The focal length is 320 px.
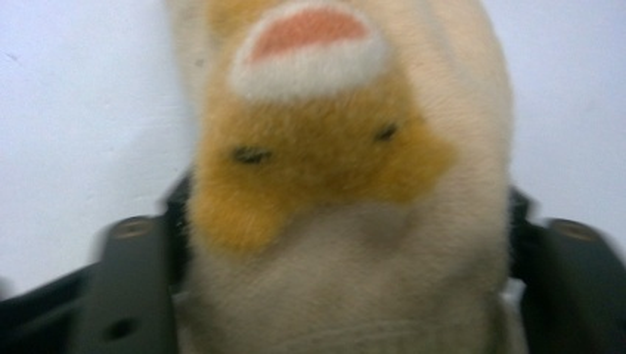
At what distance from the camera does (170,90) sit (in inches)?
4.60

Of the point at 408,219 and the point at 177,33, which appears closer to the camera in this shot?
the point at 408,219

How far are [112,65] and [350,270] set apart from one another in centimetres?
11.5

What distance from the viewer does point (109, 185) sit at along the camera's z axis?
0.108 metres

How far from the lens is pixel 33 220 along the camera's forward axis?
105 millimetres

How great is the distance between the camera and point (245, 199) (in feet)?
0.219

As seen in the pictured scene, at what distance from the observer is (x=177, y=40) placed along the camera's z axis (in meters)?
0.118

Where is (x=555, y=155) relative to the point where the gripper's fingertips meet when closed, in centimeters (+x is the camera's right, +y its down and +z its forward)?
(7.6, -1.0, 0.1)

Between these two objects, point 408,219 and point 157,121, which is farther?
point 157,121

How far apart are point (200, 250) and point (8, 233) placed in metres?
0.082

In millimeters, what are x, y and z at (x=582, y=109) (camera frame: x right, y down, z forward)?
(99, -25, 117)

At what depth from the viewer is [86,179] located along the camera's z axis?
0.108 m

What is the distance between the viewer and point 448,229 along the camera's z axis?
0.070 meters

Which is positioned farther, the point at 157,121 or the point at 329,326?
the point at 157,121

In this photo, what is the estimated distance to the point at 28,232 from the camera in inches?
4.09

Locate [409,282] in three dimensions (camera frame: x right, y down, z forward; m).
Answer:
(0.021, 0.023, 0.070)

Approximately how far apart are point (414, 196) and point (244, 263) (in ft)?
0.129

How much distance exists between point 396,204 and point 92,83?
0.384 feet

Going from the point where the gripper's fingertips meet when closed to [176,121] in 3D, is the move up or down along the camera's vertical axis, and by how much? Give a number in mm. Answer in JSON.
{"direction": "up", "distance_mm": 22}

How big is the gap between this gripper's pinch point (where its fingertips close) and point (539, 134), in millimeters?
73

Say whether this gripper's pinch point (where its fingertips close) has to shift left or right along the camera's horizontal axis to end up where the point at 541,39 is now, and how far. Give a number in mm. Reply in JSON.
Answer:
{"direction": "right", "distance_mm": 79}

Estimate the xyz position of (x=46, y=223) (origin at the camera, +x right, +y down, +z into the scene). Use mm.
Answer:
(-88, 15, 105)

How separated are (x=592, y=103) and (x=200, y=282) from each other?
0.478 ft

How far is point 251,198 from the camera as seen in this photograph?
2.63 inches
